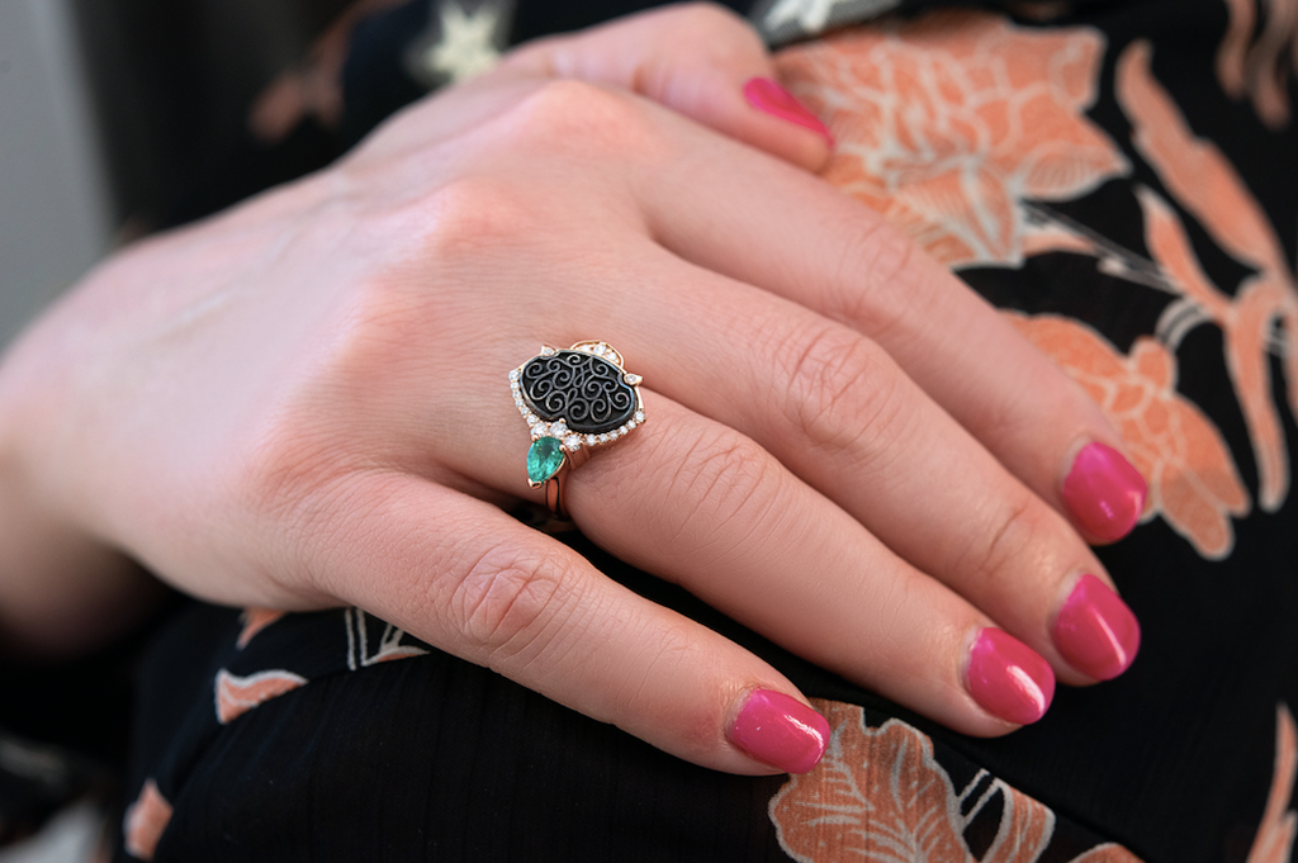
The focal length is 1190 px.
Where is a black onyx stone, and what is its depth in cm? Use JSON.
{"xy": [578, 390], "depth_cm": 14.4}
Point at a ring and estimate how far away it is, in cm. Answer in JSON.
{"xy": [573, 411], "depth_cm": 14.2}
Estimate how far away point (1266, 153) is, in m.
0.21
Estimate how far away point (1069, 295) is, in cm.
17.0
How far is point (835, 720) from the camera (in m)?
0.14
